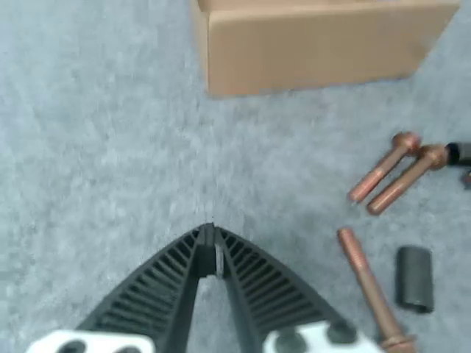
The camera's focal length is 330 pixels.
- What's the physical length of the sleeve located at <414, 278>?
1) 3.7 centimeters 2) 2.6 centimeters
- 1
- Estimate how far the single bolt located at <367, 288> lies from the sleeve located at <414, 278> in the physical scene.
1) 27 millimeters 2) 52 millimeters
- 1
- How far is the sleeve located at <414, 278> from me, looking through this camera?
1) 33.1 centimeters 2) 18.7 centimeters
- 2
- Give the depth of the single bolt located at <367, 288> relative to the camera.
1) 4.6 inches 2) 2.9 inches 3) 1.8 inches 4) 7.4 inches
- 4
